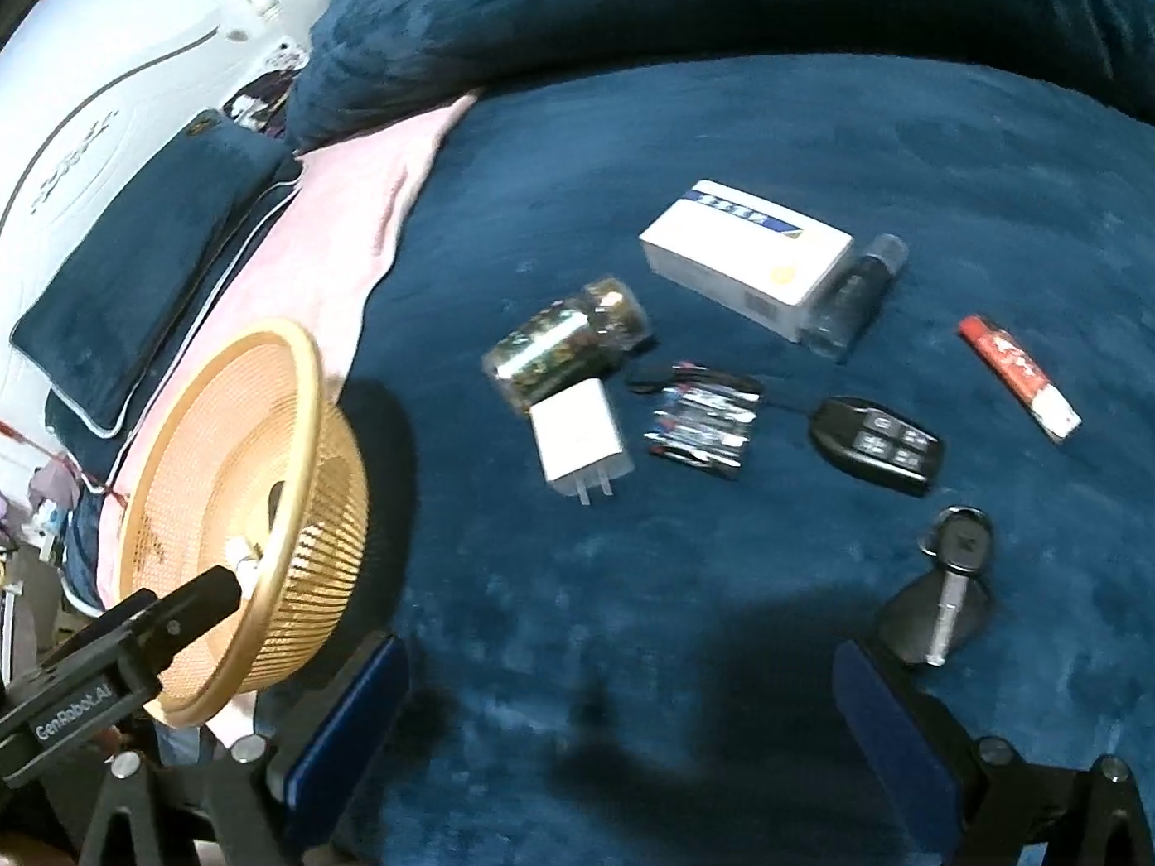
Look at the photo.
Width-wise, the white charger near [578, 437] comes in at 42 millimeters.
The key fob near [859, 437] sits 209 millimeters from the camera.
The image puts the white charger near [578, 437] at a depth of 250 millimeters.
